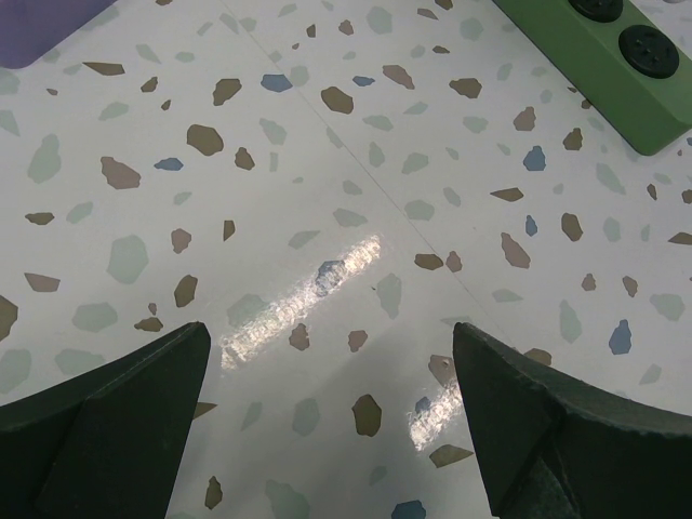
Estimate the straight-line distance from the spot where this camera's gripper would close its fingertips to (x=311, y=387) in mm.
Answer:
35

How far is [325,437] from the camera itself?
0.542 feet

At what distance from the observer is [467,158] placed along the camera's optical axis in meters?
0.223

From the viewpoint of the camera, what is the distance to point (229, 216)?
18.8cm

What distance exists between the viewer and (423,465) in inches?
6.64

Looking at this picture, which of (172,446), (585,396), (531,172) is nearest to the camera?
(585,396)

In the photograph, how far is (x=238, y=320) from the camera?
0.571 feet

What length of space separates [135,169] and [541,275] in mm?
197

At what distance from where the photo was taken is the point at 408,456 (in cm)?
16.9

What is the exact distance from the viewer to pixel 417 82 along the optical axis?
0.768 ft

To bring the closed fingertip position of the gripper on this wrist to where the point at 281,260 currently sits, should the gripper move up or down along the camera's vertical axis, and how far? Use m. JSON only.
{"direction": "up", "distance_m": 0.026}

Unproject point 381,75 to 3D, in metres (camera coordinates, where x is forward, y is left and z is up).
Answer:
(0.231, -0.015, 0.103)

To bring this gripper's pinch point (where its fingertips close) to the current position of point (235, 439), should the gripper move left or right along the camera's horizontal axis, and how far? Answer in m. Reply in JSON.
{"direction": "left", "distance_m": 0.037}

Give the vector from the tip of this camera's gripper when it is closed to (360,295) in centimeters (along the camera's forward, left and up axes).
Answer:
(3.9, -1.2, 1.0)

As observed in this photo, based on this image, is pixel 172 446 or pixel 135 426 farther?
pixel 172 446

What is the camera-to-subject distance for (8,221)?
17.0 centimetres

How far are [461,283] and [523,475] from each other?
0.115 m

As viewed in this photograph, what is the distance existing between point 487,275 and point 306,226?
89mm

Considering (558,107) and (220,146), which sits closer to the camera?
(220,146)

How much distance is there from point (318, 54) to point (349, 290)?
0.435 ft

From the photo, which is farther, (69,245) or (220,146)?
(220,146)

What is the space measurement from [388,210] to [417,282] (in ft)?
0.125

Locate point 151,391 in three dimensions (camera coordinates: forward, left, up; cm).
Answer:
(10.5, 5.1, -3.2)

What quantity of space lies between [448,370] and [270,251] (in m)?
0.093

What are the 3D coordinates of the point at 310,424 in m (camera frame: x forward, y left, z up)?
(0.166, 0.017, -0.064)

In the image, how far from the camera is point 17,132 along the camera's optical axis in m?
0.182

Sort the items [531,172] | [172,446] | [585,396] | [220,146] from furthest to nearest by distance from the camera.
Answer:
[531,172]
[220,146]
[172,446]
[585,396]
